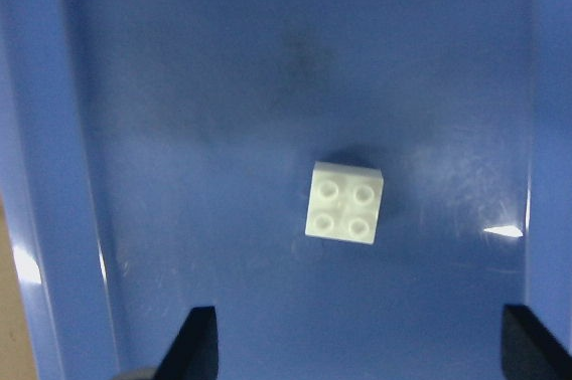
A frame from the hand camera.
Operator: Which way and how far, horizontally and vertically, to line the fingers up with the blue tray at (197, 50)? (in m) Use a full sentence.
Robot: The horizontal and vertical correction to target the blue tray at (197, 50) is 0.084 meters left and 0.100 meters up.
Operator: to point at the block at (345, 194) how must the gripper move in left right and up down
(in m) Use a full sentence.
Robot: For the TCP to aim directly at the block at (345, 194), the required in-plane correction is 0.001 meters left and 0.022 meters up.
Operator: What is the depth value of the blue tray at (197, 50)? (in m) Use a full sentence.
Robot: From where the picture was taken, the blue tray at (197, 50) is about 0.263 meters away.
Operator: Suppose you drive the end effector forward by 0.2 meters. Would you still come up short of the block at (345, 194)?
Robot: No
